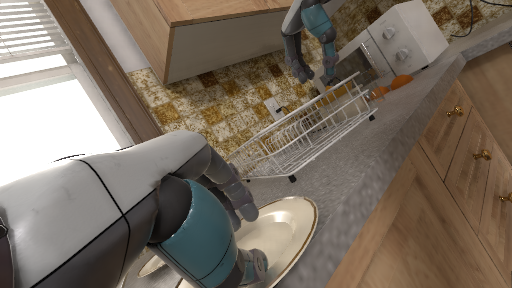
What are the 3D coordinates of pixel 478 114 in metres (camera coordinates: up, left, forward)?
(0.104, -0.787, 0.707)

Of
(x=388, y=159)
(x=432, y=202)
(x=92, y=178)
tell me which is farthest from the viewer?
(x=432, y=202)

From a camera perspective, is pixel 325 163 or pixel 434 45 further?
pixel 434 45

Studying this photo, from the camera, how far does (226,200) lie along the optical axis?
218 millimetres

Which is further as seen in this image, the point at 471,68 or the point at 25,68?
the point at 25,68

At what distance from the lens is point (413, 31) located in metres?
0.749

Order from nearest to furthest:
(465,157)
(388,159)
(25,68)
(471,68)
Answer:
(388,159) < (465,157) < (471,68) < (25,68)

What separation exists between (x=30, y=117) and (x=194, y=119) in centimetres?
68.2

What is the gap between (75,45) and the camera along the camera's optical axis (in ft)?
2.293

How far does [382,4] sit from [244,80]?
1029mm

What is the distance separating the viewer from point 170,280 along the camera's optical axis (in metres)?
0.313

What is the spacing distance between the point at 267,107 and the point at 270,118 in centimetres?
6.1

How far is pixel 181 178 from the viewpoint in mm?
106

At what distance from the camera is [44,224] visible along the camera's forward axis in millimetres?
52

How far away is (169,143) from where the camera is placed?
11.0 centimetres

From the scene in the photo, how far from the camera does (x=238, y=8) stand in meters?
0.678

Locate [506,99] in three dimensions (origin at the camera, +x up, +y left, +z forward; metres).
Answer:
(0.153, -0.860, 0.686)

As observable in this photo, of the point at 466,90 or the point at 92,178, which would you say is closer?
the point at 92,178

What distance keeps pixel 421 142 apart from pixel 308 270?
43.3cm

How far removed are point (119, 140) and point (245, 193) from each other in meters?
0.742

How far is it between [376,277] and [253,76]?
3.181 ft

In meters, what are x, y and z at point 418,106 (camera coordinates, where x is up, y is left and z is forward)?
(0.075, -0.326, 0.401)

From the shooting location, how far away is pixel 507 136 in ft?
2.375
